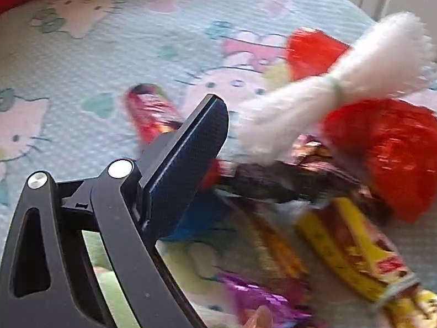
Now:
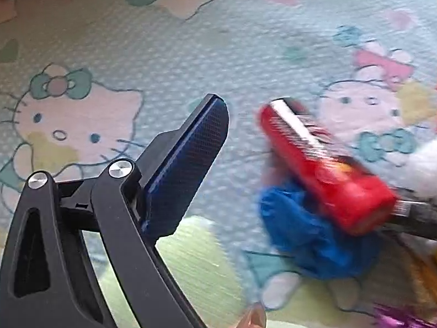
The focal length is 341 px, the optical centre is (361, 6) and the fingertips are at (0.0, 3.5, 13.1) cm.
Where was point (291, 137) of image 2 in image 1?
[144, 120]
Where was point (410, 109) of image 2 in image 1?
[276, 87]
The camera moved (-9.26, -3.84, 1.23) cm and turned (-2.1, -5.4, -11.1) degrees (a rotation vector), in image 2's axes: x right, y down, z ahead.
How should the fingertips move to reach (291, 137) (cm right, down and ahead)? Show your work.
In image 1: (144, 120)
Lens distortion: too large to triangulate
Depth by eye ≈ 17.4 cm
Right of the camera ≈ -3.8 cm
Down from the camera ≈ 7.2 cm
From the fingertips = (right, down, depth) - fingertips = (-3.8, 7.2, 17.4) - (0.0, 3.5, 13.1) = (-3.8, 3.7, 4.3) cm
Would closing now pinch that exact spot? no
